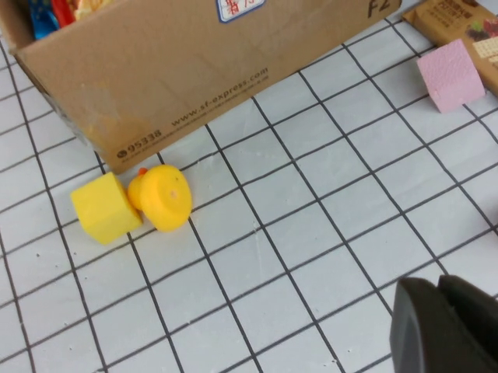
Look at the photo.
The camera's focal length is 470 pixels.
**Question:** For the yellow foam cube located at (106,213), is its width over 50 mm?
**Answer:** No

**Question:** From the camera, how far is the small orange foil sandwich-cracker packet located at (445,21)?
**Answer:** About 411 mm

